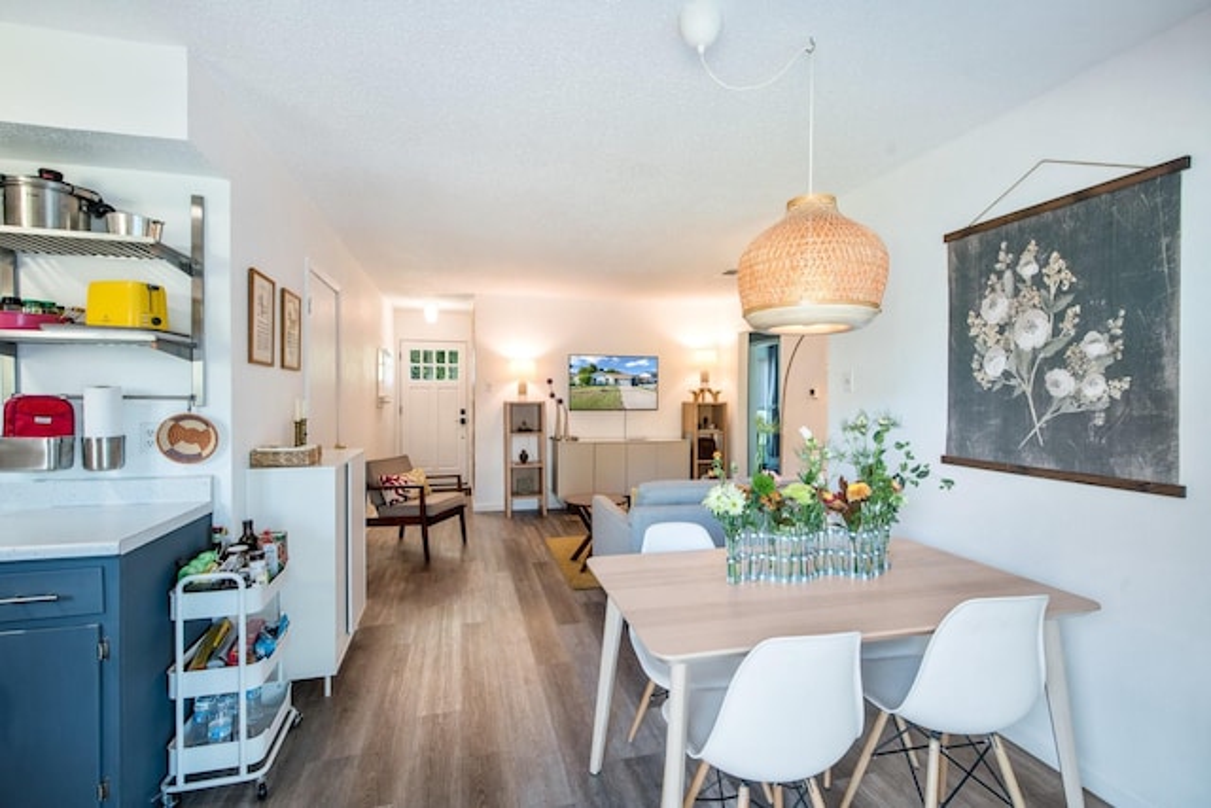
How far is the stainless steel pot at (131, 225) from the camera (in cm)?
180.2
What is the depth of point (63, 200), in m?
1.71
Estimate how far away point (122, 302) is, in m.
1.77
